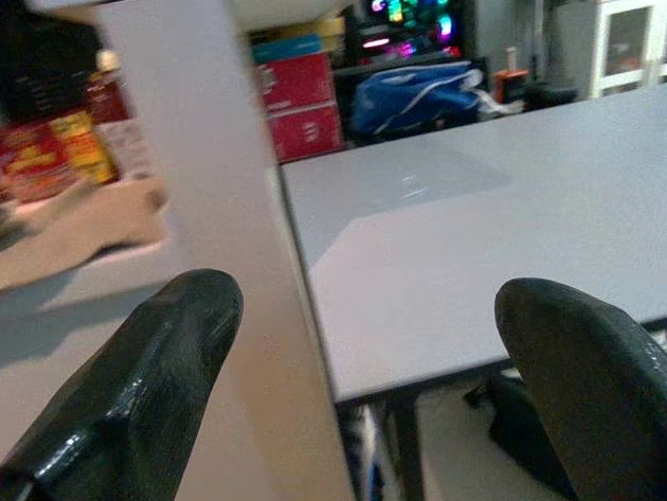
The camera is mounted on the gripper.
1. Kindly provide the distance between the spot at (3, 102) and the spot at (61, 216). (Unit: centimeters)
About 48.4 cm.
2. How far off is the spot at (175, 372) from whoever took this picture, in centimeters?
About 7.0 cm.
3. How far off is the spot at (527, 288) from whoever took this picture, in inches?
About 3.7 in.
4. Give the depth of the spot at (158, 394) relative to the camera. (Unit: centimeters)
About 6.4 cm.
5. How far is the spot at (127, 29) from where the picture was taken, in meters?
About 0.307 m.
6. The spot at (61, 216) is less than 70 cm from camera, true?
Yes.
